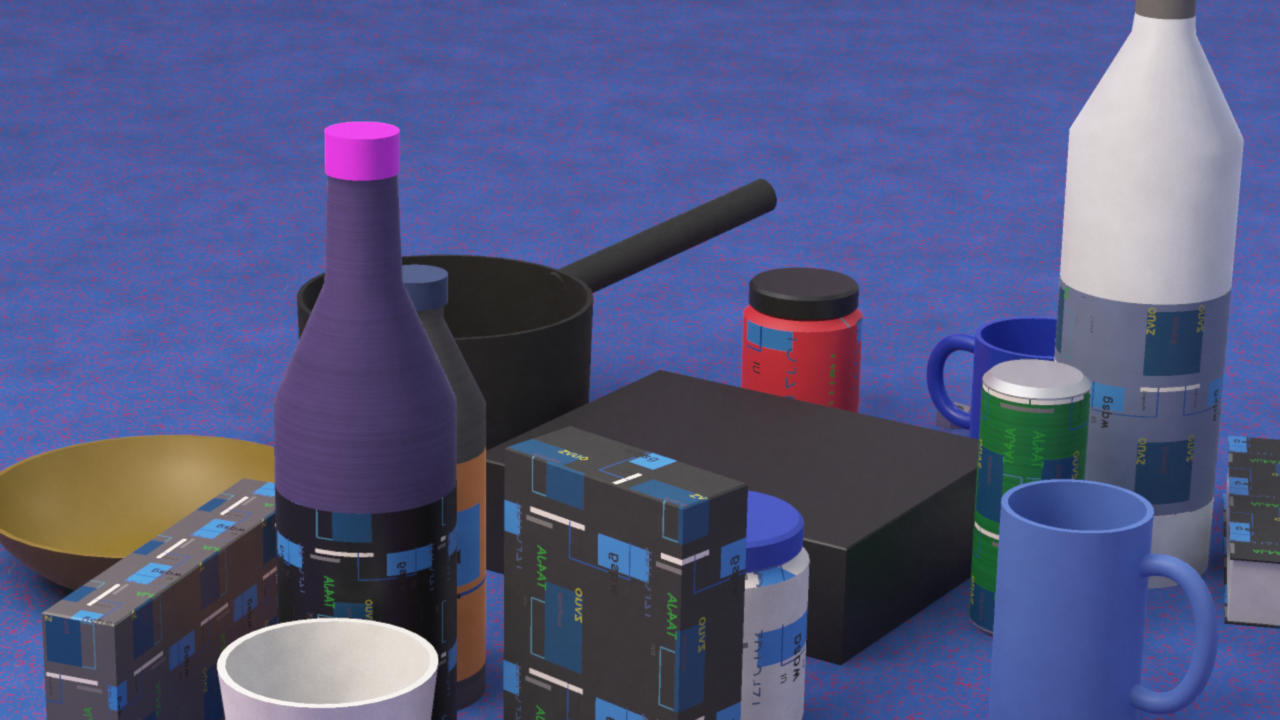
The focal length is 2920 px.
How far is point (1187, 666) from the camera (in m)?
1.428
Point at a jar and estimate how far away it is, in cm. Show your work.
Location: (803, 337)
Endpoints: (743, 336), (861, 341)
Size in pixels = sqrt((861 - 743)^2 + (341 - 336)^2) = 118 px
True size ≈ 6.9 cm
Distance = focal length * true size / size in pixels = 2920 * 6.9 / 118 = 170.7 cm
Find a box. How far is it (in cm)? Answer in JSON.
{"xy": [166, 616], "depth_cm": 126.7}
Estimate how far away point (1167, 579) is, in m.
1.524
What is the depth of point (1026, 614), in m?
1.309
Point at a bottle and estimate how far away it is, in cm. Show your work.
Location: (368, 428)
Endpoints: (365, 122), (365, 619)
Size in pixels = 619 - 122 = 497 px
True size ≈ 20.4 cm
Distance = focal length * true size / size in pixels = 2920 * 20.4 / 497 = 119.9 cm
